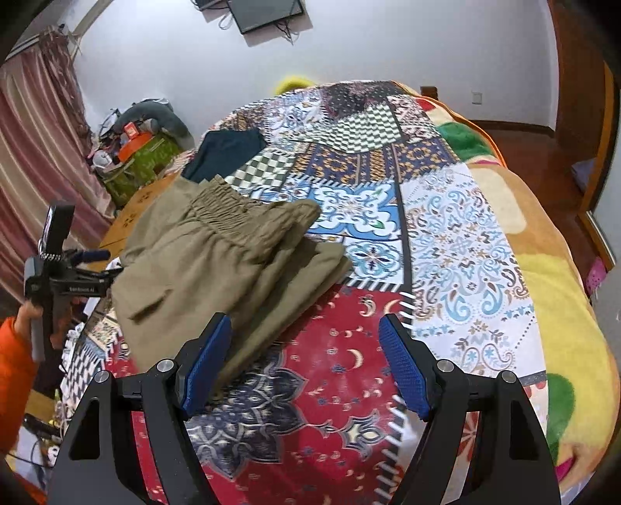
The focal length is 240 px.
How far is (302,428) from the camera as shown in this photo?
0.420 feet

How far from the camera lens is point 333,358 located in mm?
165

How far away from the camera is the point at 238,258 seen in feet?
0.490

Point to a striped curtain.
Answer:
(35, 147)

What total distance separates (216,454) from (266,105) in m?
0.922

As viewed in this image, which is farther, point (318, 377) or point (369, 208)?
point (369, 208)

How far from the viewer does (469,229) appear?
19.2 cm

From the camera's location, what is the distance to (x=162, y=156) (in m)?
1.420

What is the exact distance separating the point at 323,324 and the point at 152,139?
6.007 feet

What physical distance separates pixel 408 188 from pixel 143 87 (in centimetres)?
203.2

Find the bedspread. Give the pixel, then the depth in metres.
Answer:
(466, 248), 0.182 metres

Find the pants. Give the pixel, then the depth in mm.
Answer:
[217, 264], 146 mm

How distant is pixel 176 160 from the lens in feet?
3.456

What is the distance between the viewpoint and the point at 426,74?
104.8 cm

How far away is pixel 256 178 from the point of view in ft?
1.280

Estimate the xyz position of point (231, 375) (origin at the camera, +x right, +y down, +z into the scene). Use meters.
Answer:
(-0.048, 0.077, 0.140)

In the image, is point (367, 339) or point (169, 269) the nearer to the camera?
point (169, 269)

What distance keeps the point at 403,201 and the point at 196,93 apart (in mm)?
1731

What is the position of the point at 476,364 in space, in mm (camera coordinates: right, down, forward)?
(117, 72, 119)

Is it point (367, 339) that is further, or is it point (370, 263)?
point (370, 263)
